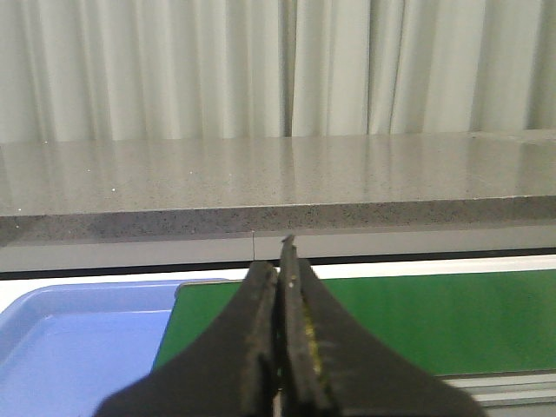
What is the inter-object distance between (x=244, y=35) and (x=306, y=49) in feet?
0.531

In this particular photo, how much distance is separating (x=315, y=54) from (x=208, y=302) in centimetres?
85.6

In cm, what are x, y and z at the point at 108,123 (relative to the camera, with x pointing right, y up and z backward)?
(-46.6, 17.9, -117.1)

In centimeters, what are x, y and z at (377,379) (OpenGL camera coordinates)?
(1.5, -2.9, -6.5)

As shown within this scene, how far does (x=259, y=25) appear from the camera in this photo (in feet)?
3.518

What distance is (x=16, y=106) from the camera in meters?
1.124

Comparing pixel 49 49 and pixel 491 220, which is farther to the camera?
pixel 49 49

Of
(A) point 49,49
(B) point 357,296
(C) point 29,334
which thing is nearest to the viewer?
(B) point 357,296

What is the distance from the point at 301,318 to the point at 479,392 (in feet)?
0.947

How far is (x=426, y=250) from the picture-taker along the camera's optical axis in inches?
25.08

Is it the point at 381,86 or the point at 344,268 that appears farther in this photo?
the point at 381,86

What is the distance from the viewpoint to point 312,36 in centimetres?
109.3

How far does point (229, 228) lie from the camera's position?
61.2 cm

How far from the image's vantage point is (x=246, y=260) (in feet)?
2.081

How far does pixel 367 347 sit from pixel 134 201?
0.608m

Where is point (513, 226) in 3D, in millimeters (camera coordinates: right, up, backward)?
(343, -54, -626)

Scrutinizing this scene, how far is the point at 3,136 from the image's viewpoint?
1.145m

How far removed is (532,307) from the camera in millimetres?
380

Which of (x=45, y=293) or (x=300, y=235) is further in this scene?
(x=300, y=235)

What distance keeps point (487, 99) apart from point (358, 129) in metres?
0.363

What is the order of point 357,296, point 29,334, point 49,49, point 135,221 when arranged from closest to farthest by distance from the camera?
point 357,296 → point 29,334 → point 135,221 → point 49,49

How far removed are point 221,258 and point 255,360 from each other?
22.43 inches

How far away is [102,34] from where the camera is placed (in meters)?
1.072
